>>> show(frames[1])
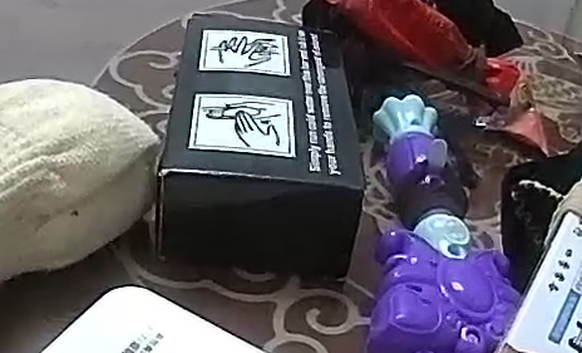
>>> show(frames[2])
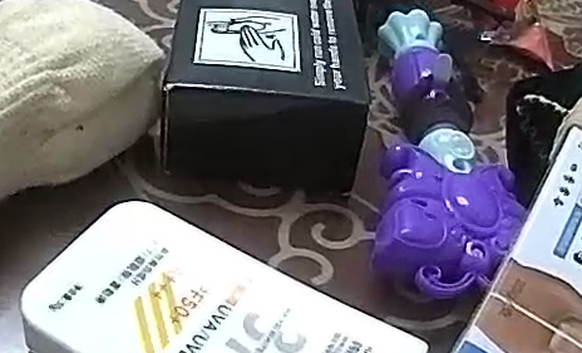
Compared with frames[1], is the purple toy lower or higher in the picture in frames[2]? higher
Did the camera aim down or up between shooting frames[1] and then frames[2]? down
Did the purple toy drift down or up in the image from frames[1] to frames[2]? up
